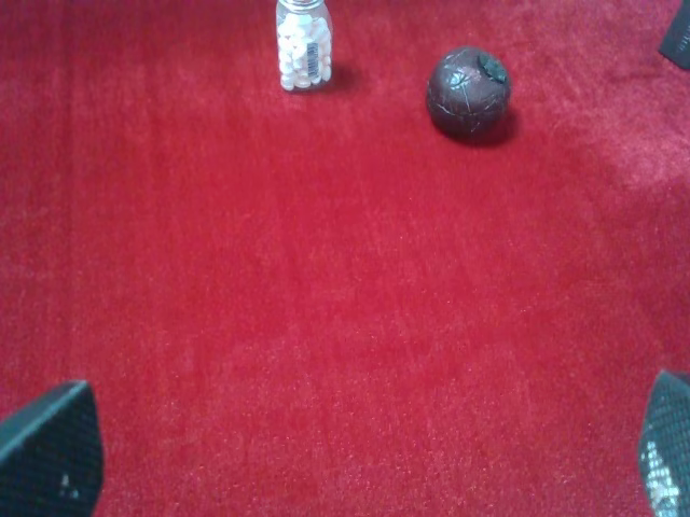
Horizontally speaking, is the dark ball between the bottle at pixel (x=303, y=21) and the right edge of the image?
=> Yes
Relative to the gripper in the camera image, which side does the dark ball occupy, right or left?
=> Right
